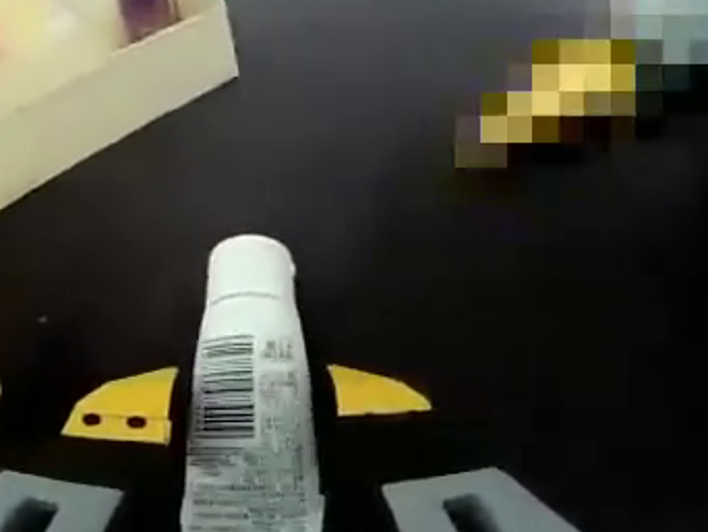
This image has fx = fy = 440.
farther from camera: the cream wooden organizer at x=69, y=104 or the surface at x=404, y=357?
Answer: the cream wooden organizer at x=69, y=104
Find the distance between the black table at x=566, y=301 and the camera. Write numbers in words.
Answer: fifteen centimetres
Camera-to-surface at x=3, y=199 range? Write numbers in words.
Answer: nineteen centimetres
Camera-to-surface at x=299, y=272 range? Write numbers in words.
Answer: sixteen centimetres
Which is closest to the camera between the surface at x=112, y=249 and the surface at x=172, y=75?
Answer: the surface at x=112, y=249
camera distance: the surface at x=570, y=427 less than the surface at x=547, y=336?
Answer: yes
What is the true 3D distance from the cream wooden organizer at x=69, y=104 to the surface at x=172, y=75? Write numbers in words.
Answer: seven centimetres
